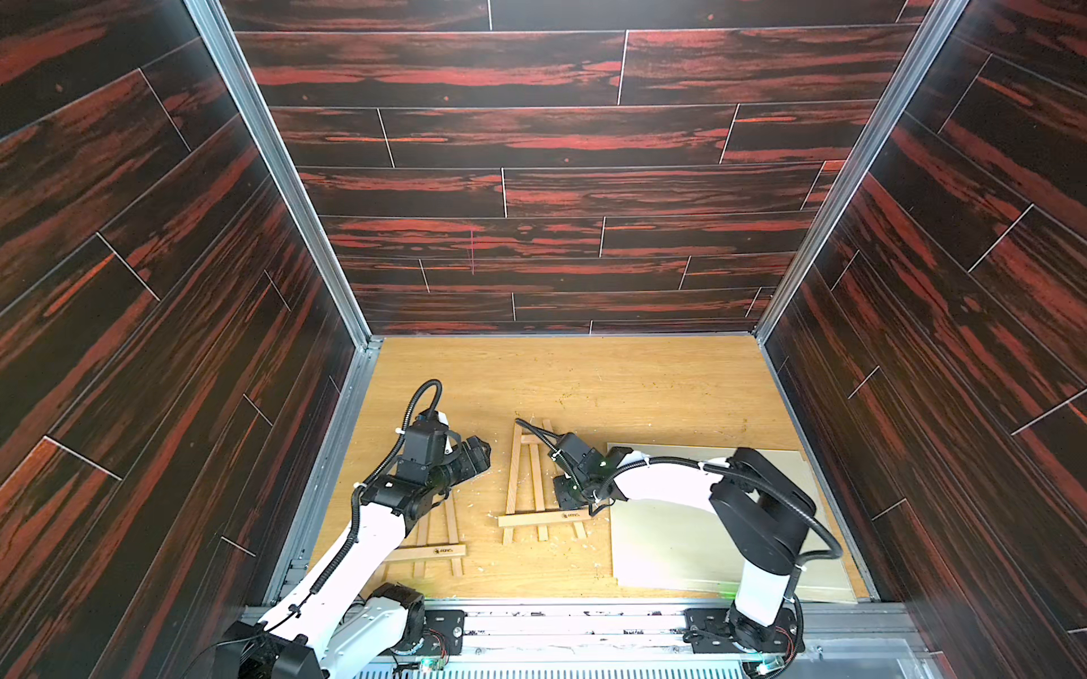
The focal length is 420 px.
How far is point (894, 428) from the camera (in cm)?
77.9
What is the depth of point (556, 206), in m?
0.92
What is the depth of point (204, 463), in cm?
68.3
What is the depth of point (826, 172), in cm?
88.8
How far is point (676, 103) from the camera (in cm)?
77.1
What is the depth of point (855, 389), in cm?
87.6
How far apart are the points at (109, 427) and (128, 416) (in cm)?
2.6
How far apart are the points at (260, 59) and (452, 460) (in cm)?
78.2
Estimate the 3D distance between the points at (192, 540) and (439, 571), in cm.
40.6
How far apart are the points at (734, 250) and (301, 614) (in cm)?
108.8
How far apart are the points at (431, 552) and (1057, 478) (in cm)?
94.1
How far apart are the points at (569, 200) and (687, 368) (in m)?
0.55
